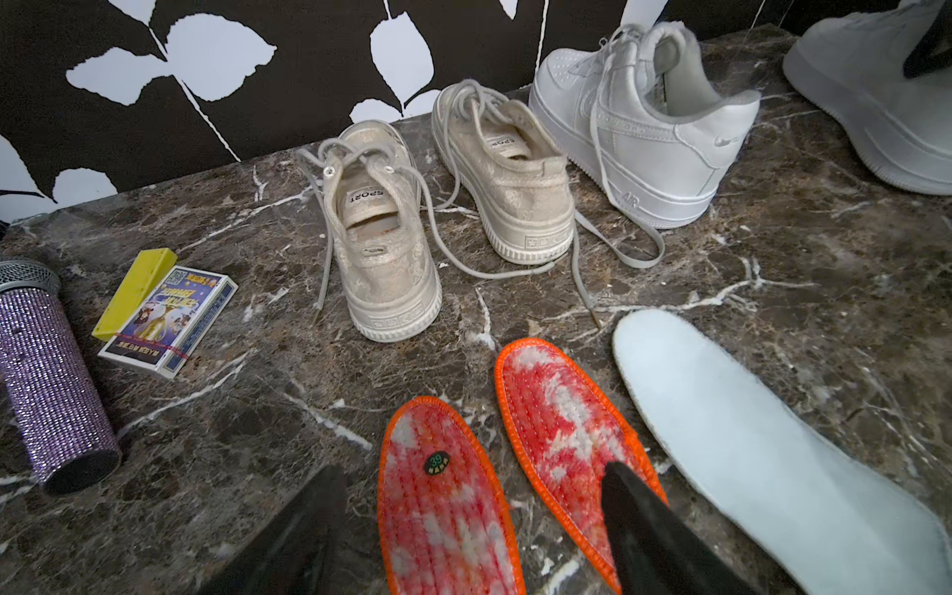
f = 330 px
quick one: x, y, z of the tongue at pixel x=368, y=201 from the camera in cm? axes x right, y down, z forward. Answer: (-8.6, -7.0, 29.0)
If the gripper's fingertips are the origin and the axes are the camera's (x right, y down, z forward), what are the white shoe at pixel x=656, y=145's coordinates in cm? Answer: (15.8, -16.2, 18.5)
